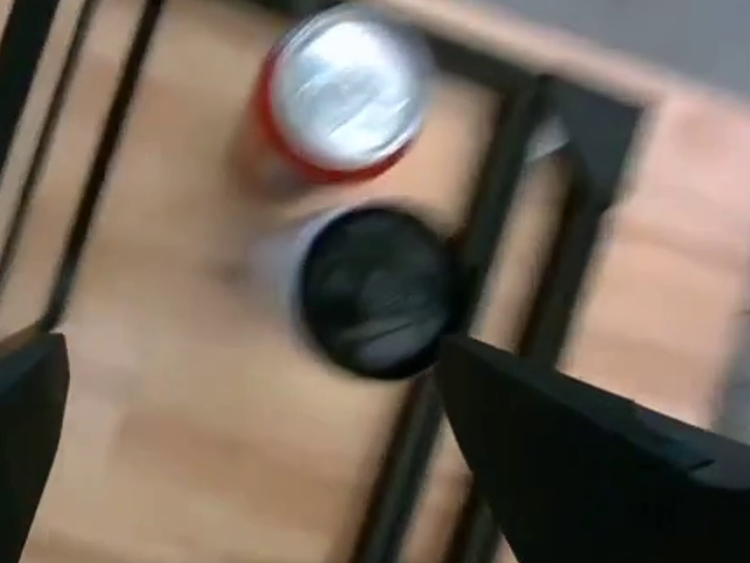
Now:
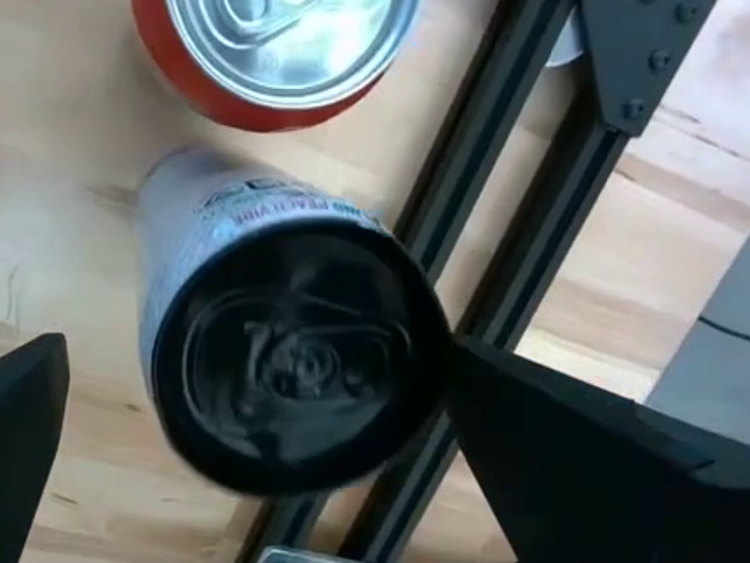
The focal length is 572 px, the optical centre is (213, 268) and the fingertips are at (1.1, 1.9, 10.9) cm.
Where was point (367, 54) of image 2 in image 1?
[397, 132]
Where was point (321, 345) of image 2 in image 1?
[390, 279]
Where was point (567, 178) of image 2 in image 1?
[575, 234]
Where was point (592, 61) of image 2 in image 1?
[577, 146]
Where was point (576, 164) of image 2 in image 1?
[580, 222]
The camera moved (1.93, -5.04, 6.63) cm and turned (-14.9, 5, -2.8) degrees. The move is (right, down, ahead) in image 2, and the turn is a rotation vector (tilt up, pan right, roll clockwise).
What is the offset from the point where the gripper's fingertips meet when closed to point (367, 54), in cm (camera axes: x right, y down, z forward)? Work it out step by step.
Match in image 1: (397, 132)
Lens distortion: small
Without the rotation = (397, 132) rotated by (14.9, -5, 2.8) degrees = (369, -24)
Disparity in y = -24 - 54 = -78 px
Pixels from centre = -24 - 268 = -292 px
Depth = (focal length * move down - pixels from centre * move ahead) / disparity = (572 * (-5.04) - (-292) * 6.63) / (-78) = (-2882.88 - (-1935.96)) / (-78) = -946.92 / (-78) = 12.1 cm
Right of the camera = (x - centre x) * depth / focal length = (367 - 213) * 12.1 / 572 = 3.3 cm
Down from the camera = (y - centre y) * depth / focal length = (54 - 268) * 12.1 / 572 = -4.5 cm
Offset = (right, down, depth) - fingertips = (3.3, -4.5, 12.1) - (1.1, 1.9, 10.9) = (2.2, -6.4, 1.2) cm
Would the fingertips close on that exact spot? no
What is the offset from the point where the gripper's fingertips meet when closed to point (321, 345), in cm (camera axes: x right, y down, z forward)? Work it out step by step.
Match in image 1: (390, 279)
Lens distortion: small
Without the rotation = (390, 279) rotated by (14.9, -5, 2.8) degrees = (343, 137)
Disparity in y = 137 - 345 = -208 px
Pixels from centre = 137 - 268 = -131 px
Depth = (focal length * move down - pixels from centre * move ahead) / disparity = (572 * (-5.04) - (-131) * 6.63) / (-208) = (-2882.88 - (-868.53)) / (-208) = -2014.35 / (-208) = 9.7 cm
Right of the camera = (x - centre x) * depth / focal length = (321 - 213) * 9.7 / 572 = 1.8 cm
Down from the camera = (y - centre y) * depth / focal length = (345 - 268) * 9.7 / 572 = 1.3 cm
Offset = (right, down, depth) - fingertips = (1.8, 1.3, 9.7) - (1.1, 1.9, 10.9) = (0.7, -0.6, -1.2) cm
Would the fingertips close on that exact spot? yes
